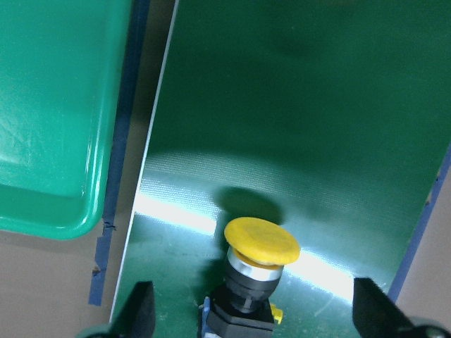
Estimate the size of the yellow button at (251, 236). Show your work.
True size ≈ 3.9 cm
Edge pixels: (227, 224), (297, 259)
Size in the image = √((297 − 227)² + (259 − 224)²) = 78 px
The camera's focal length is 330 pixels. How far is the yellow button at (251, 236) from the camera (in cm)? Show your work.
Depth = focal length × true size ÷ size in the image = 330 × 3.9 ÷ 78 = 16.5 cm
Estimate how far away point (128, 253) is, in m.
0.18
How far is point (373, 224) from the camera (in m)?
0.18
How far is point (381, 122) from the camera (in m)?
0.16
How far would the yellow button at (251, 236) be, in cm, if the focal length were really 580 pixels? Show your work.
Depth = focal length × true size ÷ size in the image = 580 × 3.9 ÷ 78 = 29.0 cm
